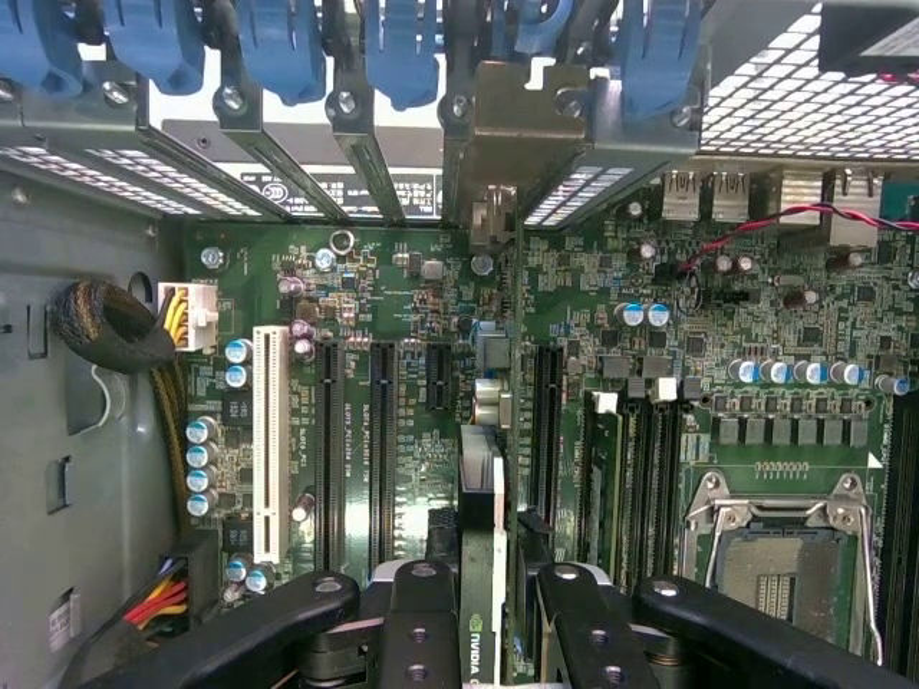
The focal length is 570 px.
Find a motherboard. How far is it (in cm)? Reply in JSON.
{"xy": [691, 422], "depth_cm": 21.9}
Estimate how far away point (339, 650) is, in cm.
9.1
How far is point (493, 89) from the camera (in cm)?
9.9
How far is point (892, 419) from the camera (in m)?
0.222
